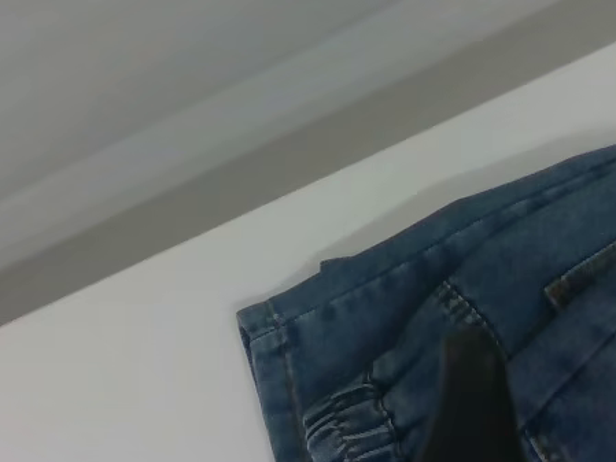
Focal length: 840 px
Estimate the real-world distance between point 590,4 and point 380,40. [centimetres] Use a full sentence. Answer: The direct distance between point 590,4 and point 380,40 works out to 11.9 centimeters.
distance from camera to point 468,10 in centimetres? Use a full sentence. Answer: Relative to the camera, point 468,10 sits at a depth of 46.4 centimeters.
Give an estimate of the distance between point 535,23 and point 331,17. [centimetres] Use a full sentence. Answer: The Euclidean distance from point 535,23 to point 331,17 measures 11.5 centimeters.
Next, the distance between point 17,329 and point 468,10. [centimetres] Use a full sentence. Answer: The direct distance between point 17,329 and point 468,10 works out to 30.5 centimeters.
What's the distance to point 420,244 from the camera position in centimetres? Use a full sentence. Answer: Point 420,244 has a depth from the camera of 44.4 centimeters.
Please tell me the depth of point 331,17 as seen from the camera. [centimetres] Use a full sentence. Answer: Measured from the camera, point 331,17 is 46.4 centimeters away.
